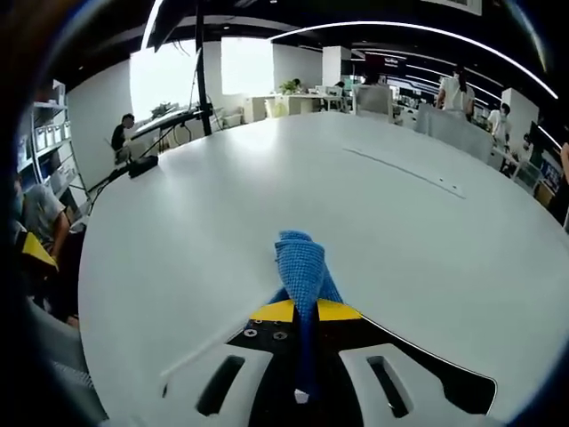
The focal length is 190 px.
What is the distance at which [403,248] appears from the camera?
0.556 ft

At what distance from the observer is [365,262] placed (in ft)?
0.524

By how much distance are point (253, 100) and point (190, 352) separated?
4720mm

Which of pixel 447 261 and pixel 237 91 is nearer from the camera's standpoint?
pixel 447 261

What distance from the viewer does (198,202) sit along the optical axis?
0.797 feet

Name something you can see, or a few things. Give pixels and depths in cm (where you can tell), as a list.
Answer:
- white table (267, 178): 28.9 cm
- blue cleaning cloth (301, 267): 10.5 cm
- mirror (444, 378)

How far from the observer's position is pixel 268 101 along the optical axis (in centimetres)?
373.5

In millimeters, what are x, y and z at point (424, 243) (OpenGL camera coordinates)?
(145, -30, -173)

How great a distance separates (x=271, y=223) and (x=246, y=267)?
6.1cm

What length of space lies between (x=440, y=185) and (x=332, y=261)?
11.60 inches

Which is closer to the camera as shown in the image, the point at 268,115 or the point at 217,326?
the point at 217,326

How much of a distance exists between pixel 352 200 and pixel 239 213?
145 mm

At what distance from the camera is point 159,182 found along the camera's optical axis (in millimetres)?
307

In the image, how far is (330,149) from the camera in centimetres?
40.0

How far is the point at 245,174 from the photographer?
30.4 cm

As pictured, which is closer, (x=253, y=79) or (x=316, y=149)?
(x=316, y=149)

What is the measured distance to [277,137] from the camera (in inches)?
19.19

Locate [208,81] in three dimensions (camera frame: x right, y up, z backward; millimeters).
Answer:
(-2022, 3154, -3187)
